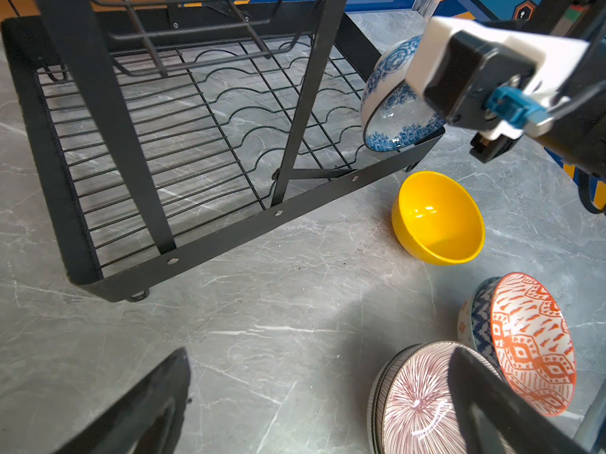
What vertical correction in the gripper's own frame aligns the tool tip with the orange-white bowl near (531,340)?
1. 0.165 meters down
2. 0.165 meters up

1

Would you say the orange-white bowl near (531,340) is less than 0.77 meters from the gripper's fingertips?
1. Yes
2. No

1

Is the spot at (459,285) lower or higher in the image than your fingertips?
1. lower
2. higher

2

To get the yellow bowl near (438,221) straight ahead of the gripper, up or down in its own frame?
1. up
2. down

2

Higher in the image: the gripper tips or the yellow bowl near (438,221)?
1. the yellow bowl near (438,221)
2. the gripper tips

1

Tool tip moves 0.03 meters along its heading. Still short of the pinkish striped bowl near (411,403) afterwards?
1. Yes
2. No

1

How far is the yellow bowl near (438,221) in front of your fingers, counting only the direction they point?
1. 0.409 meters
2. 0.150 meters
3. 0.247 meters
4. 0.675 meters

3

